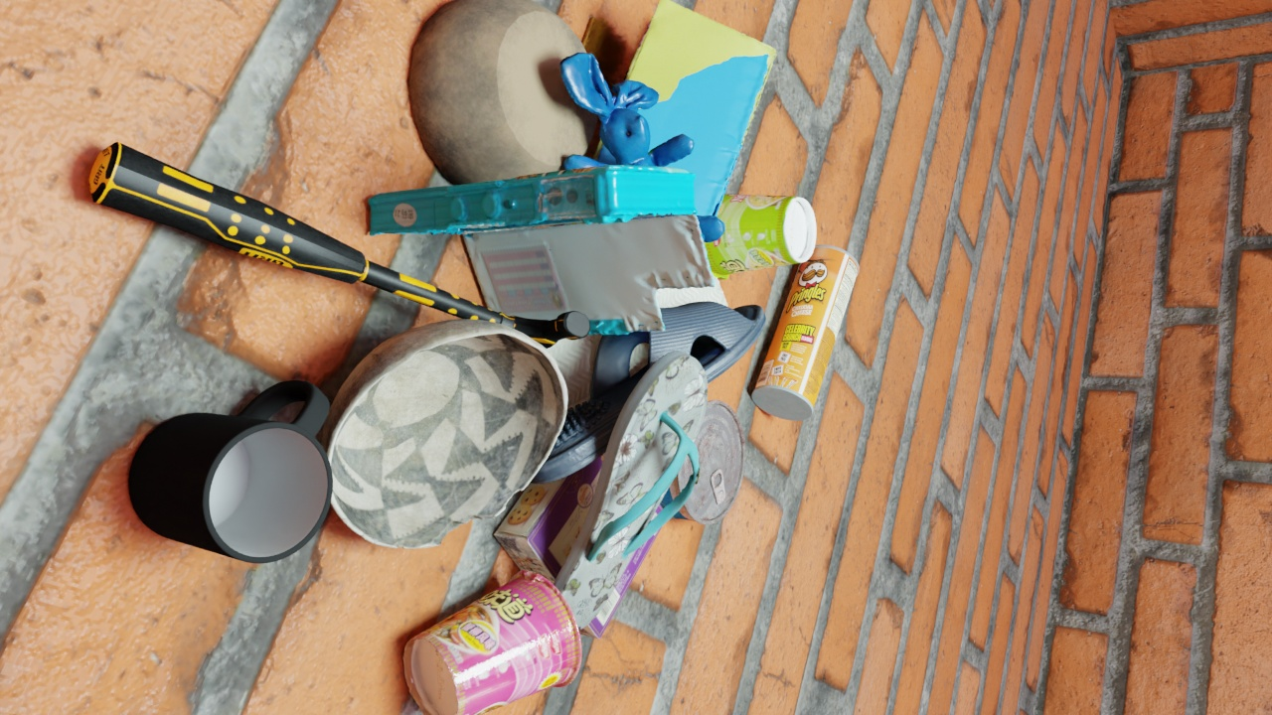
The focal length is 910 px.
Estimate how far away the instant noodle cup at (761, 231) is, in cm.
98.8
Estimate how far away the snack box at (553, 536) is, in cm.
82.7
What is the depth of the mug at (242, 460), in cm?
53.9
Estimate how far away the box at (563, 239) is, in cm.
64.1
